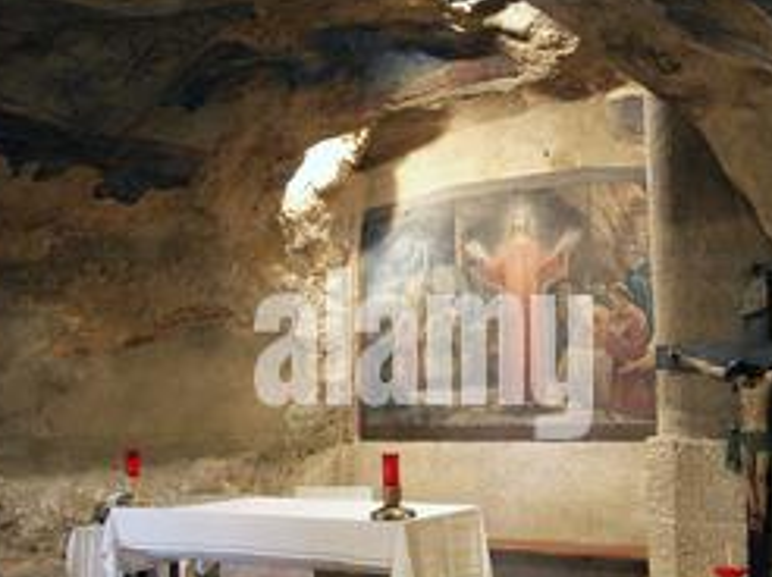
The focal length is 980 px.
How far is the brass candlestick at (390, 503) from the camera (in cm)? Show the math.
Edge pixels: (370, 514), (416, 514)
Physical size ≈ 24.2 cm
Apparent size = 416 − 370 = 46 px
Distance from the camera = focal length × physical size ÷ apparent size = 980 × 24.2 ÷ 46 = 515.6 cm
